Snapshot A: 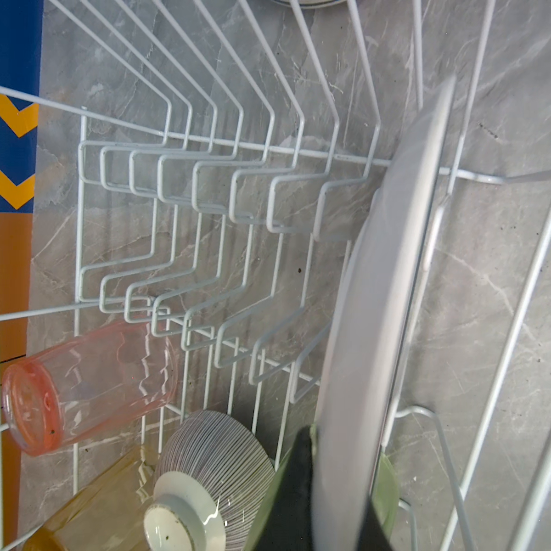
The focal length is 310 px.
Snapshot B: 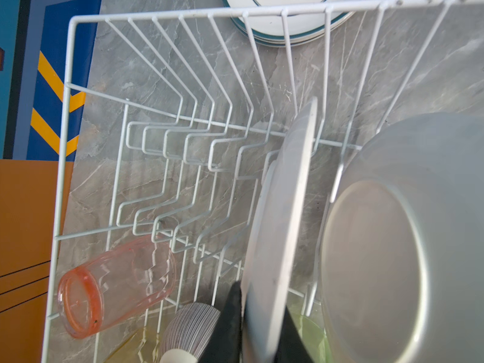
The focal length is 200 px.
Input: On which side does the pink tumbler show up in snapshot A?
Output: left
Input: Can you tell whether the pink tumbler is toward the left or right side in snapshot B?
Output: left
